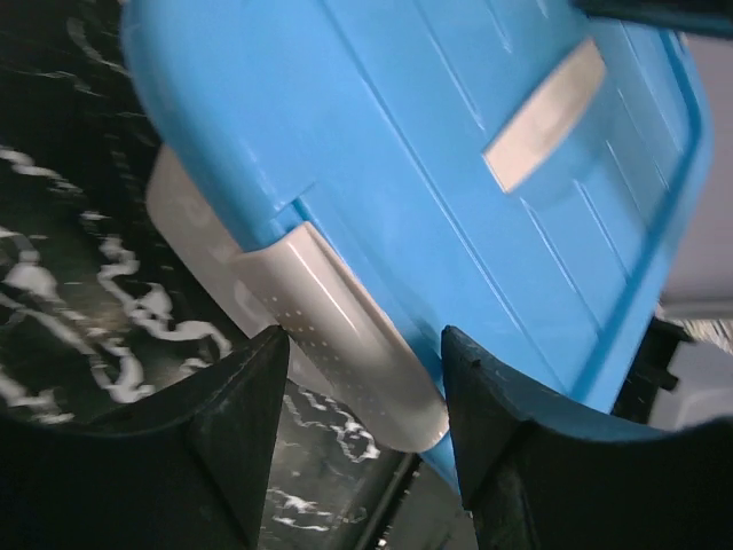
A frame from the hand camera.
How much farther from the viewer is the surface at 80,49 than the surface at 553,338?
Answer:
about 7 centimeters
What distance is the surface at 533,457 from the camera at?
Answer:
about 7 centimeters
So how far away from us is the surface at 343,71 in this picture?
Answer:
about 14 centimeters
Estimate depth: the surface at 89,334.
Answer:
about 25 centimeters
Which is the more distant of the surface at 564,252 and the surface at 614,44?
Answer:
the surface at 614,44
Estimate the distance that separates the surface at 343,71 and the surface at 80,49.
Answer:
about 21 centimeters
